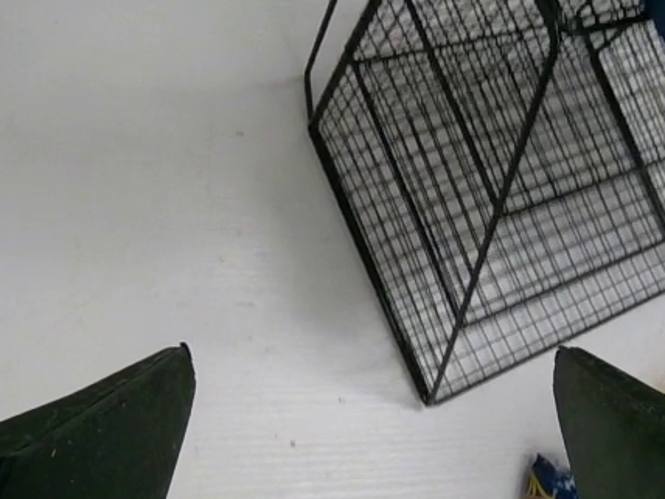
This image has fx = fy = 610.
- camera range to pixel (602, 436): 11 cm.
- pixel (187, 268) / pixel (182, 313) distance: 3 cm.
- straight-line distance pixel (199, 448) to pixel (90, 440): 26 cm.
- camera range to pixel (351, 376): 37 cm.
- range pixel (294, 319) to pixel (602, 436): 28 cm.
- farther from camera (pixel (90, 440) vs pixel (187, 268)): Pixel (187, 268).
- measured depth of pixel (199, 448): 34 cm.
- pixel (294, 319) observed depth: 37 cm.
